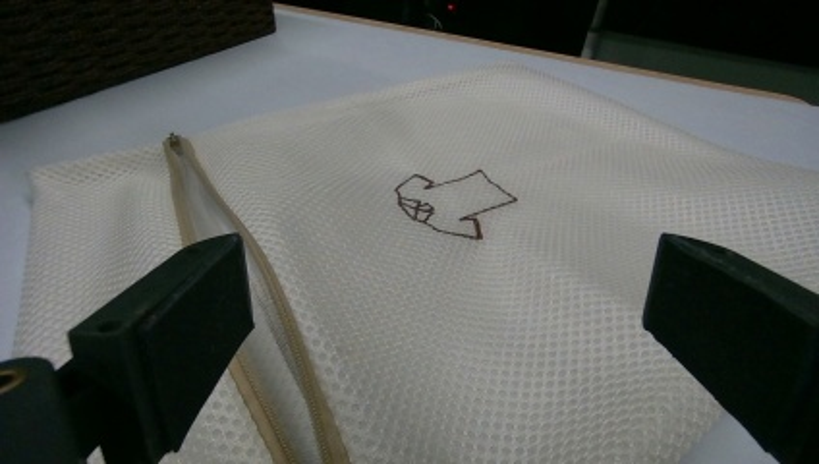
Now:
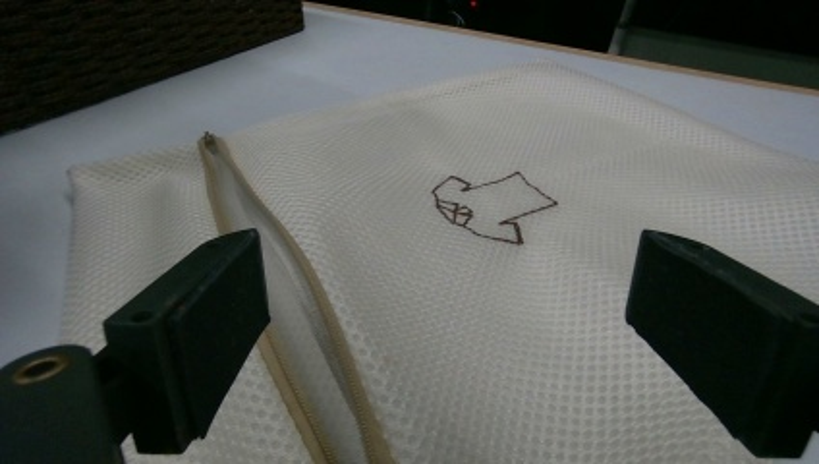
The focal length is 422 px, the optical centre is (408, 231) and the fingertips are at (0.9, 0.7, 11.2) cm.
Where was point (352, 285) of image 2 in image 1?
[308, 279]
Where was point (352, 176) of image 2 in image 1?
[315, 175]
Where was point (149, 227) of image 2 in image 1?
[111, 227]
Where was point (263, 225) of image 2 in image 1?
[223, 223]
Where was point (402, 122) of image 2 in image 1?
[369, 122]
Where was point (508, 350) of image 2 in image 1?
[463, 340]
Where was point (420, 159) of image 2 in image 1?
[385, 158]
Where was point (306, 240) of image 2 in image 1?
[264, 236]
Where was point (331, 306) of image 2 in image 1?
[286, 299]
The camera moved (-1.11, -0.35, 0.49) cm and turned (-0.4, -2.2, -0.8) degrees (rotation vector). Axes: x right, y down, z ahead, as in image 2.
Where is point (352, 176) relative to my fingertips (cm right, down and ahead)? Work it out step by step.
Match in image 1: (315, 175)
Lens distortion: small
Corrected for the turn = (315, 175) rotated by (0.4, 2.2, 0.8) degrees = (333, 171)
Parallax in x = 333 − 352 = -19 px
Pixels from centre = 333 − 408 = -75 px
Depth = (focal length × move right − pixels from centre × move ahead) ÷ parallax = (422 × (-1.11) − (-75) × 0.49) ÷ (-19) = (-468.42 − (-36.75)) ÷ (-19) = -431.67 ÷ (-19) = 22.7 cm
Right of the camera = (x − centre x) × depth ÷ focal length = (352 − 408) × 22.7 ÷ 422 = -3.0 cm
Down from the camera = (y − centre y) × depth ÷ focal length = (176 − 231) × 22.7 ÷ 422 = -3.0 cm
From the fingertips = (right, down, depth) − fingertips = (-3.0, -3.0, 22.7) − (0.9, 0.7, 11.2) = (-3.9, -3.7, 11.5) cm
Would the fingertips close on that exact spot? no
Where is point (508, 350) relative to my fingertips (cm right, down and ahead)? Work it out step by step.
Match in image 1: (463, 340)
Lens distortion: small
Corrected for the turn = (463, 340) rotated by (0.4, 2.2, 0.8) degrees = (478, 338)
Parallax in x = 478 − 508 = -30 px
Pixels from centre = 478 − 408 = 70 px
Depth = (focal length × move right − pixels from centre × move ahead) ÷ parallax = (422 × (-1.11) − 70 × 0.49) ÷ (-30) = (-468.42 − 34.3) ÷ (-30) = -502.72 ÷ (-30) = 16.8 cm
Right of the camera = (x − centre x) × depth ÷ focal length = (508 − 408) × 16.8 ÷ 422 = 4.0 cm
Down from the camera = (y − centre y) × depth ÷ focal length = (350 − 231) × 16.8 ÷ 422 = 4.7 cm
From the fingertips = (right, down, depth) − fingertips = (4.0, 4.7, 16.8) − (0.9, 0.7, 11.2) = (3.1, 4.0, 5.6) cm
Would the fingertips close on that exact spot? no
